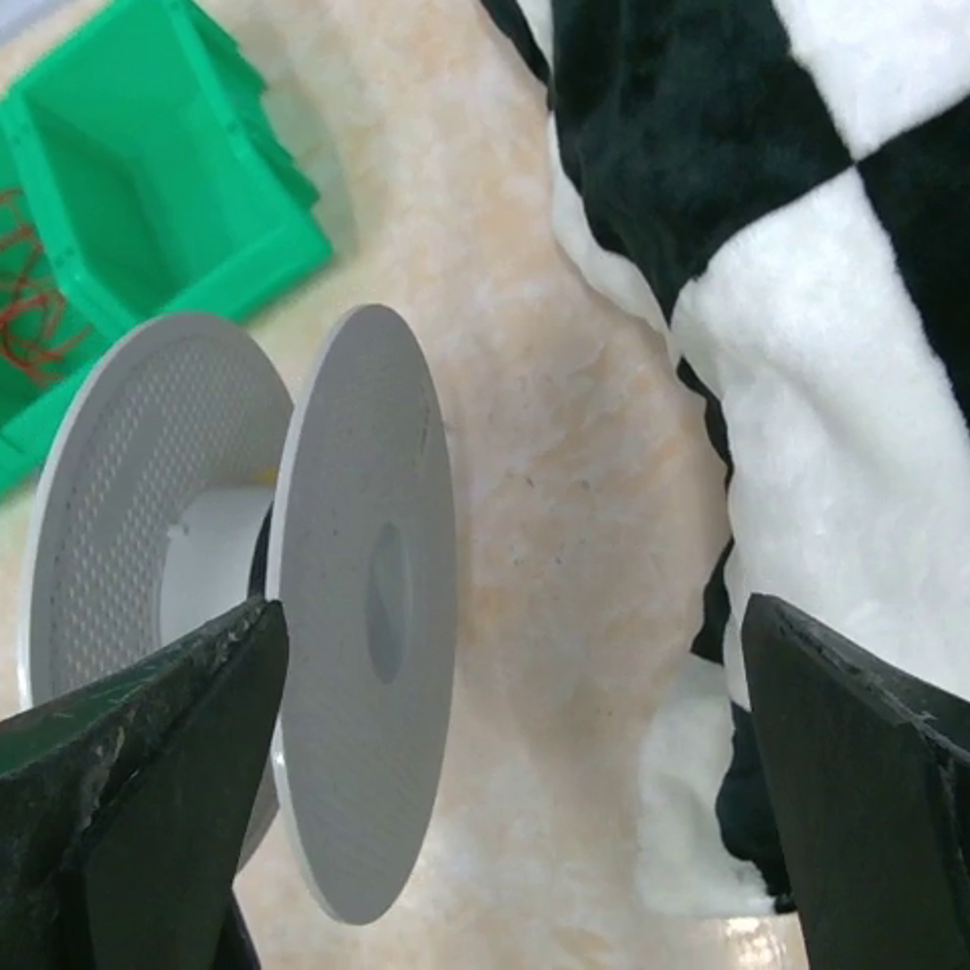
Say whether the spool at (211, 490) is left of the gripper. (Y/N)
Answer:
Y.
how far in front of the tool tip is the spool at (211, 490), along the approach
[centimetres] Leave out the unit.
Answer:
11.0
